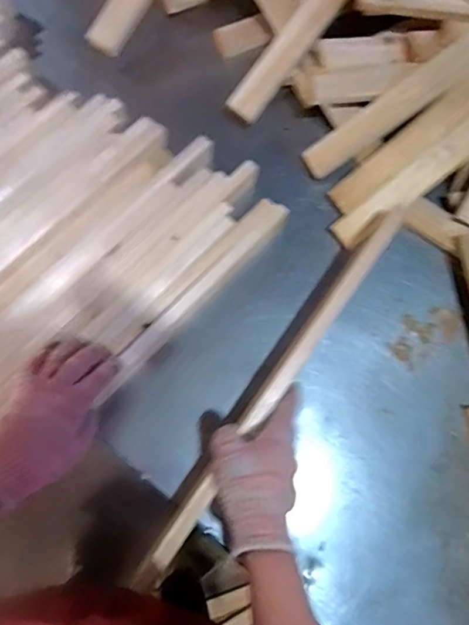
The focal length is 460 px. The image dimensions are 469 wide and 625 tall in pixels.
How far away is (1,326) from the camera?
542 millimetres

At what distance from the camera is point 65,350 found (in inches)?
19.92

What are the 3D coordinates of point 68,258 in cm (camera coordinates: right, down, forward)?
(-20.4, -6.6, 56.7)

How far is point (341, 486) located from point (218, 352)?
0.221 metres

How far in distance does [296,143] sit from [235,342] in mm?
305

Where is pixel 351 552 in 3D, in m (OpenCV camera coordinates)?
(0.137, 0.281, 0.543)

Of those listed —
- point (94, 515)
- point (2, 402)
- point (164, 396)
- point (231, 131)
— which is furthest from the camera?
point (94, 515)

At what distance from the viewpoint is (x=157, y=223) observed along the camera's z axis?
581mm

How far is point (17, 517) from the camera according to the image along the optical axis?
1229 millimetres

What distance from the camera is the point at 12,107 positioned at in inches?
24.24

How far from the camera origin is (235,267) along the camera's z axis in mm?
589

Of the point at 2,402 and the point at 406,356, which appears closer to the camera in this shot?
the point at 2,402

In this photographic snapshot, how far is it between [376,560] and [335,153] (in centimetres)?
51.2

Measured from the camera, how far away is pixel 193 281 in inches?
22.21

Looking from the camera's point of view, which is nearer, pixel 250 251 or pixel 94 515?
pixel 250 251

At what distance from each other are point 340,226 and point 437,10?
0.300m

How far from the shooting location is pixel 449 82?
578mm

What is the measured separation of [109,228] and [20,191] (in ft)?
0.410

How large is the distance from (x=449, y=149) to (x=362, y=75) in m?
0.156

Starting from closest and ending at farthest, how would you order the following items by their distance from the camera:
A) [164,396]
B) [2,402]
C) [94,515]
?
1. [2,402]
2. [164,396]
3. [94,515]

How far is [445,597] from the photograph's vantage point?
1.745ft

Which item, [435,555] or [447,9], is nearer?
[435,555]

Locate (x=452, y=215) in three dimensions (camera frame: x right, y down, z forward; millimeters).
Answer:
(286, -128, 609)
